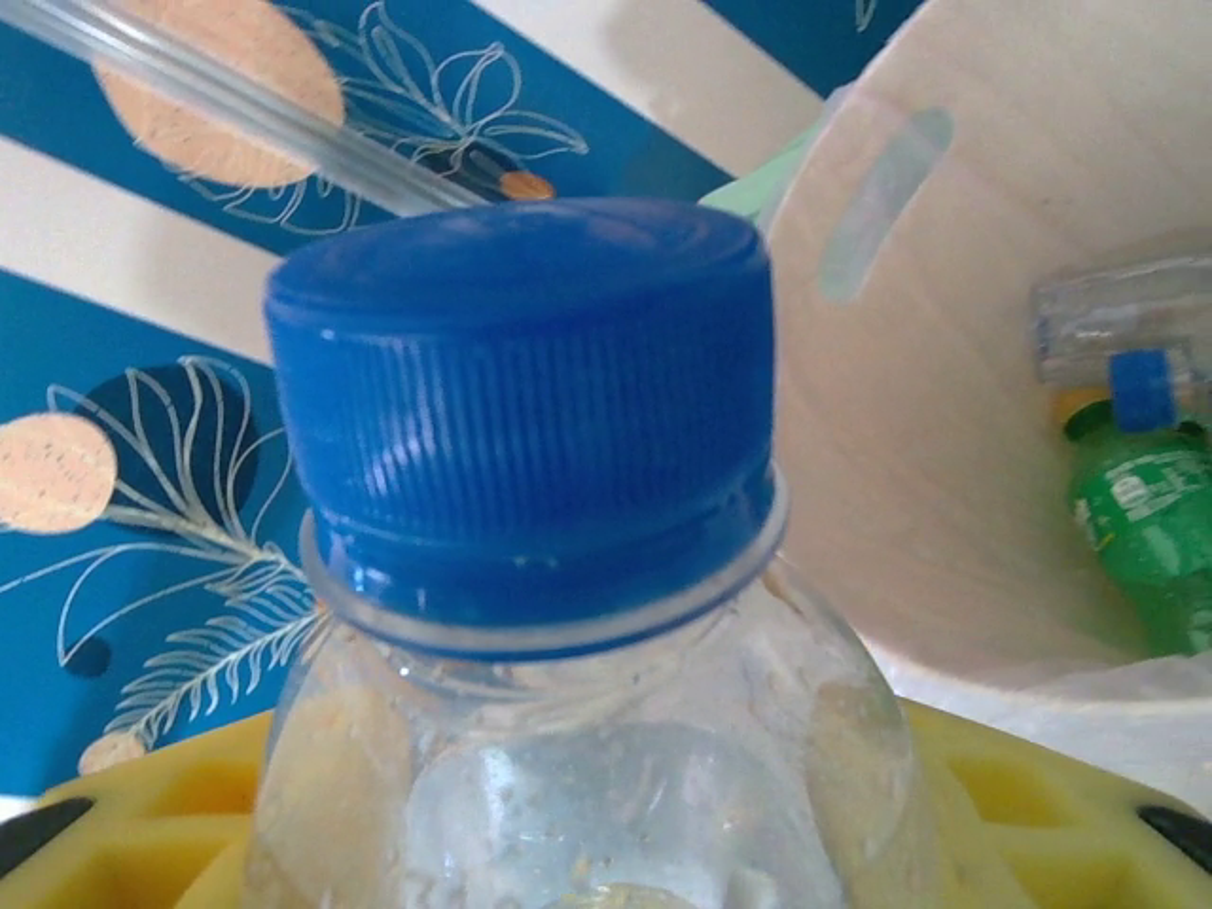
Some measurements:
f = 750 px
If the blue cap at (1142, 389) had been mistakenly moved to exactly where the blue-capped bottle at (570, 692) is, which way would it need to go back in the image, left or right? right
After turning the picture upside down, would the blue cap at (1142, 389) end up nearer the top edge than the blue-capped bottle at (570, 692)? no
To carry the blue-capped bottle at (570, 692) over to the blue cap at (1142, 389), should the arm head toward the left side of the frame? no
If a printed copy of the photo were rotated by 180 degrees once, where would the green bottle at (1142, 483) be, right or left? left
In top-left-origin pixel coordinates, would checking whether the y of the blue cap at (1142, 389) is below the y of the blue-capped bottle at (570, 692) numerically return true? yes
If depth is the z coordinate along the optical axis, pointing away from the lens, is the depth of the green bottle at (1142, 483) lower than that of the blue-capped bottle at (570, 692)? no
